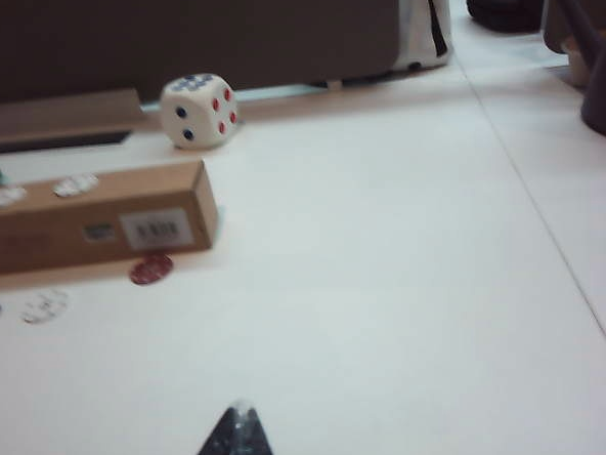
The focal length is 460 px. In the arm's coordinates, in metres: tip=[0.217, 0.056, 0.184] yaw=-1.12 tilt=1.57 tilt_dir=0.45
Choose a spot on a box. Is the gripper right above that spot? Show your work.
Box: pixel (75, 231)
Where the gripper would land: below the image
Offset right in the image ~ -0.212 m
Offset up in the image ~ 0.298 m
Image right, in the arm's axes = (cos(yaw), sin(yaw)) = (cos(-1.12), sin(-1.12)) = (0.436, -0.900)
Image up, in the arm's axes = (-sin(yaw), cos(yaw)) = (0.900, 0.436)
Move = offset right * image right + offset up * image up = -0.212 * (0.436, -0.900) + 0.298 * (0.900, 0.436) = (0.176, 0.321) m
Goal = tip + move = (0.217, 0.056) + (0.176, 0.321) = (0.393, 0.377) m
Length of the move = sqrt(0.176**2 + 0.321**2) = 0.366 m
Lined up (within 0.02 m)? 0.366 >= 0.02, so no
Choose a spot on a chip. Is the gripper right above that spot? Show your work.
Chip: pixel (150, 270)
Where the gripper would land: below the image
Offset right in the image ~ -0.147 m
Offset up in the image ~ 0.278 m
Image right, in the arm's axes = (cos(yaw), sin(yaw)) = (cos(-1.12), sin(-1.12)) = (0.436, -0.900)
Image up, in the arm's axes = (-sin(yaw), cos(yaw)) = (0.900, 0.436)
Move = offset right * image right + offset up * image up = -0.147 * (0.436, -0.900) + 0.278 * (0.900, 0.436) = (0.186, 0.254) m
Goal = tip + move = (0.217, 0.056) + (0.186, 0.254) = (0.403, 0.310) m
Length of the move = sqrt(0.186**2 + 0.254**2) = 0.315 m
Lined up (within 0.02 m)? 0.315 >= 0.02, so no
